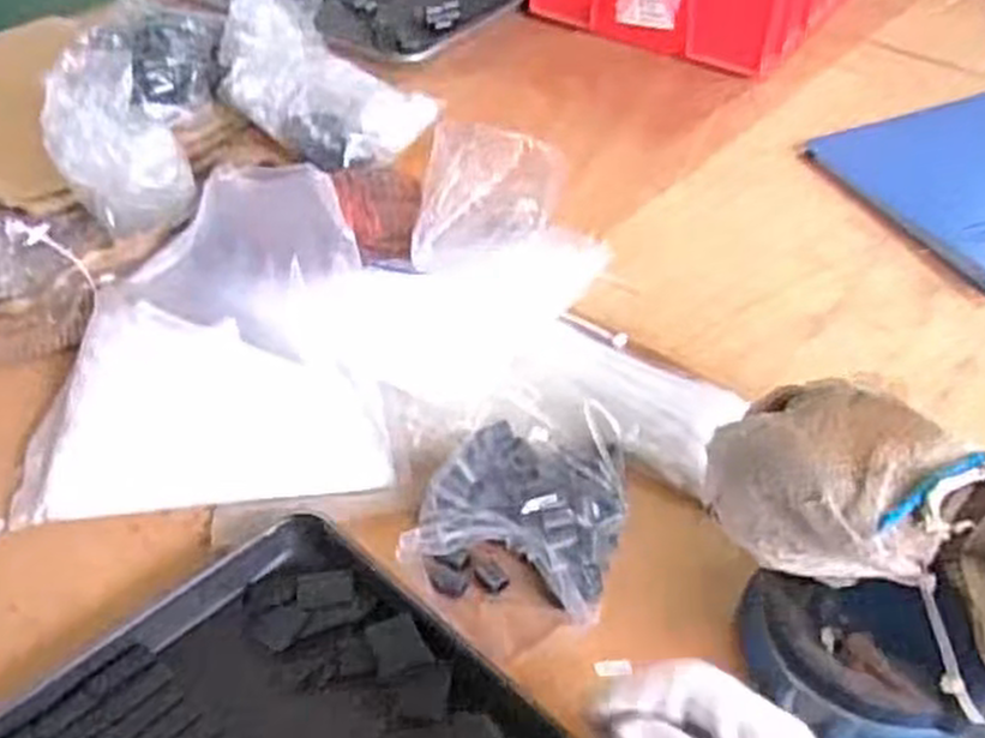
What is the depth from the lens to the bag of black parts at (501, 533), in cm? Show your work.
Edges: (401, 538), (620, 536)
Actual size parallel to the image plane ≈ 13.5 cm
Size in the image = sqrt((620 - 401)^2 + (538 - 536)^2) = 219 px
Focal length ≈ 950 px
Depth = focal length * actual size / size in the image = 950 * 13.5 / 219 = 58.6 cm
